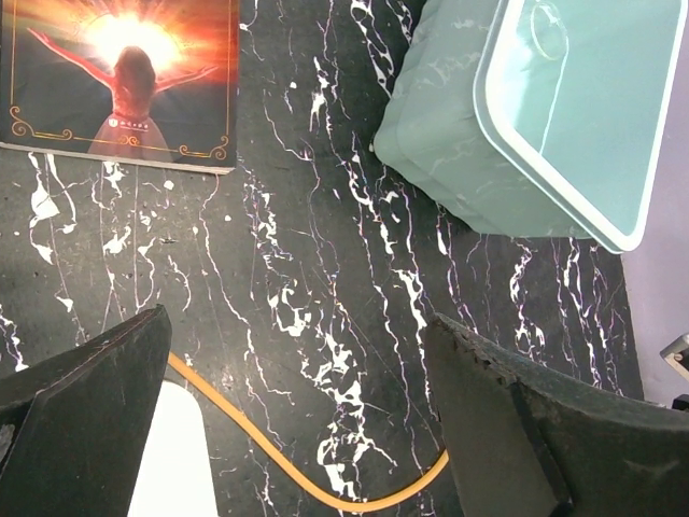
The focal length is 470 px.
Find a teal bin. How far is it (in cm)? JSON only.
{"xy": [558, 177], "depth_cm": 31.6}
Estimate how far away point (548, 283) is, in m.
0.557
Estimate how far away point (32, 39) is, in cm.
27.6
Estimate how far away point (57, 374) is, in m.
0.092
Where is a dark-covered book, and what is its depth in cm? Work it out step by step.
Pixel: (120, 70)
Opposite edges: (1, 81), (236, 87)
Size in pixels = sqrt((236 - 1)**2 + (87 - 81)**2) = 235 px
Physical size ~ 14.4 cm
Depth = focal length * physical size / size in pixels = 470 * 14.4 / 235 = 28.8 cm
